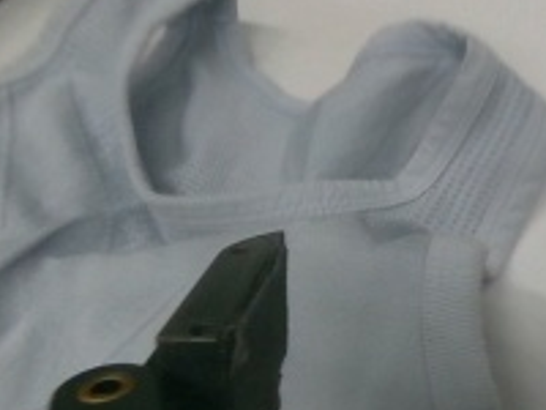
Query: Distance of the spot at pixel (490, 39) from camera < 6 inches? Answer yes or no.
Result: no
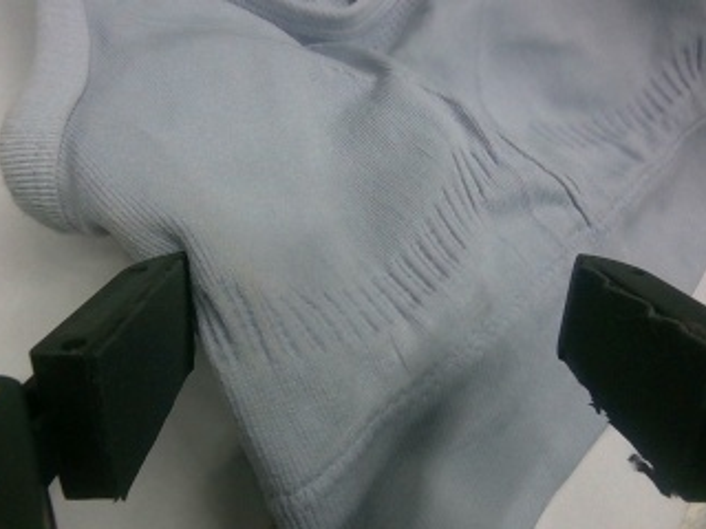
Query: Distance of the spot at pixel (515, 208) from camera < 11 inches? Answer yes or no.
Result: yes
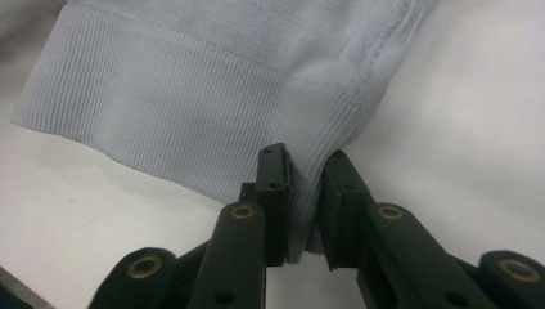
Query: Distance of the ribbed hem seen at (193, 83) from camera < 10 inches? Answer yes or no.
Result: yes
